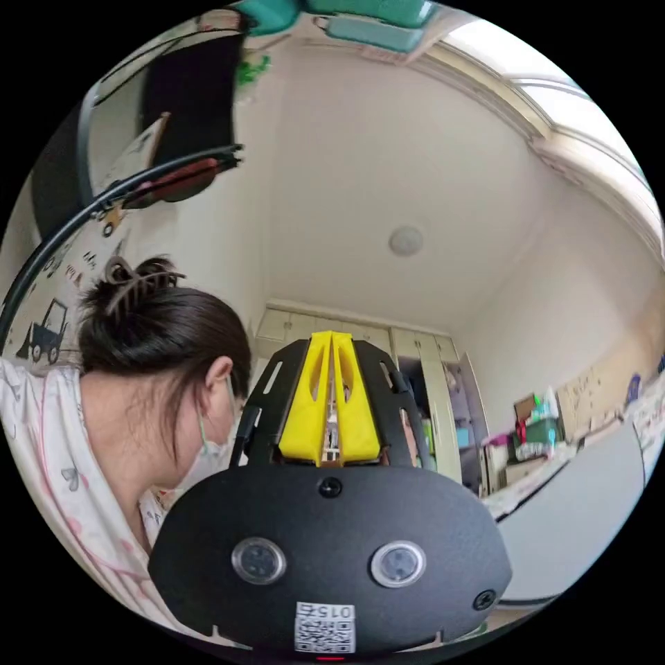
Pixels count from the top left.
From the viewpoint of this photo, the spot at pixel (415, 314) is 4.00 metres away.
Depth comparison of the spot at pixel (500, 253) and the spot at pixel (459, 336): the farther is the spot at pixel (459, 336).
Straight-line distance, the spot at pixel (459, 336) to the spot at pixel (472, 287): 1.36 metres.
